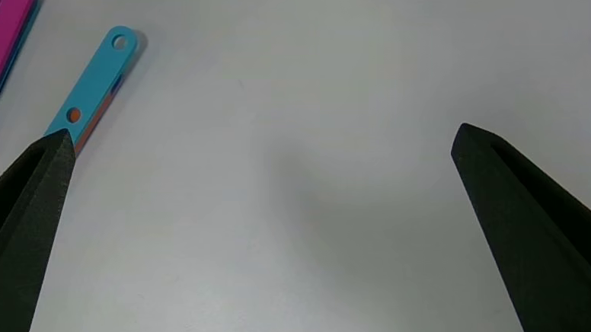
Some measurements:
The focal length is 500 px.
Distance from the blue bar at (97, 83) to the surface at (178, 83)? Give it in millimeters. Around 46 mm.
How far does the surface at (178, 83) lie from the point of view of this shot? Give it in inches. About 11 in from the camera.
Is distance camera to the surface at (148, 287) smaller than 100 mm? No
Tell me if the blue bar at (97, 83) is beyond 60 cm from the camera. No
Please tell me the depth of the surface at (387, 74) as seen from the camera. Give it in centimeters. That's 27 cm.
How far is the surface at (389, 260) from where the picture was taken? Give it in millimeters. 253 mm from the camera.
